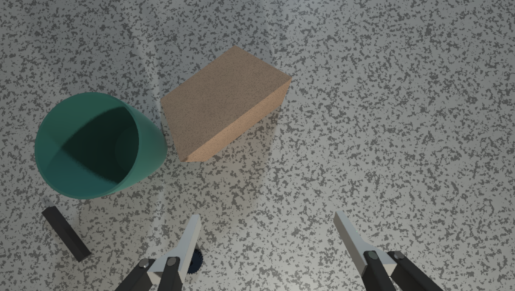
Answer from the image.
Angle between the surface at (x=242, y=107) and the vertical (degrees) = 55
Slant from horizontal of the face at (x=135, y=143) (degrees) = 0
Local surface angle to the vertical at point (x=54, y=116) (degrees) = 3
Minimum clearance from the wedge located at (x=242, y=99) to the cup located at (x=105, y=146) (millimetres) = 13
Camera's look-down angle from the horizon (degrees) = 85
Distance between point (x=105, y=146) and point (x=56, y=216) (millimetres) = 105
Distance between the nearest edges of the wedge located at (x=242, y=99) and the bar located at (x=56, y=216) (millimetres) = 177
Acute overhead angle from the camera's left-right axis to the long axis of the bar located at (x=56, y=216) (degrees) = 48
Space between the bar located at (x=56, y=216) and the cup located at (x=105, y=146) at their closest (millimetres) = 88
